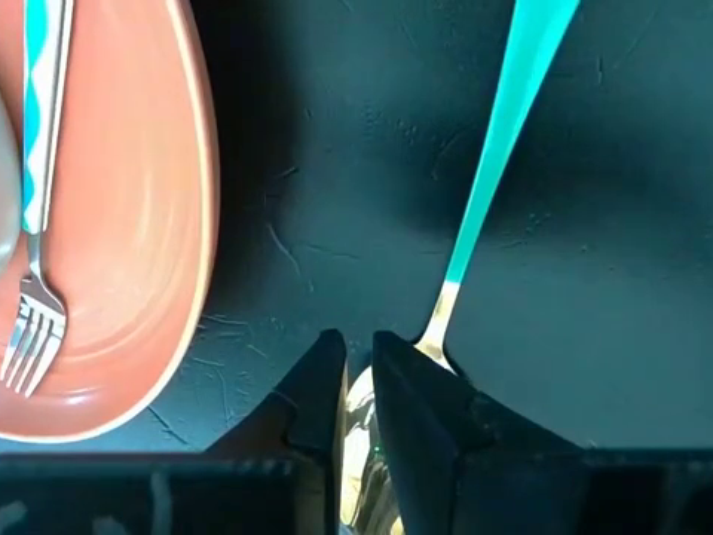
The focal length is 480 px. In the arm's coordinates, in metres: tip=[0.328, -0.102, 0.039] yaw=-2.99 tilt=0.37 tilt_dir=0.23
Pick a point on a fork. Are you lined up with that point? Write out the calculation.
Fork: pixel (40, 39)
Where the gripper would land: (398, 291)
Gap right in the picture ≈ -0.106 m
Gap up in the picture ≈ 0.070 m
Picture right, in the arm's axes = (cos(yaw), sin(yaw)) = (cos(-2.99), sin(-2.99)) = (-0.989, -0.151)
Picture up, in the arm's axes = (-sin(yaw), cos(yaw)) = (0.151, -0.989)
Move = gap right × picture right + gap up × picture up = -0.106 × (-0.989, -0.151) + 0.070 × (0.151, -0.989) = (0.115, -0.053) m
Goal = tip + move = (0.328, -0.102) + (0.115, -0.053) = (0.443, -0.155) m
Length of the move = √(0.115² + (-0.053)²) = 0.127 m
Lined up (within 0.02 m)? 0.127 ≥ 0.02, so no
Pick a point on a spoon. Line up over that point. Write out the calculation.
Spoon: pixel (529, 61)
Where the gripper would land: (398, 291)
Gap right in the picture ≈ 0.028 m
Gap up in the picture ≈ 0.063 m
Picture right, in the arm's axes = (cos(yaw), sin(yaw)) = (cos(-2.99), sin(-2.99)) = (-0.989, -0.151)
Picture up, in the arm's axes = (-sin(yaw), cos(yaw)) = (0.151, -0.989)
Move = gap right × picture right + gap up × picture up = 0.028 × (-0.989, -0.151) + 0.063 × (0.151, -0.989) = (-0.018, -0.067) m
Goal = tip + move = (0.328, -0.102) + (-0.018, -0.067) = (0.310, -0.169) m
Length of the move = √((-0.018)² + (-0.067)²) = 0.069 m
Lined up already (within 0.02 m)? 0.069 ≥ 0.02, so no
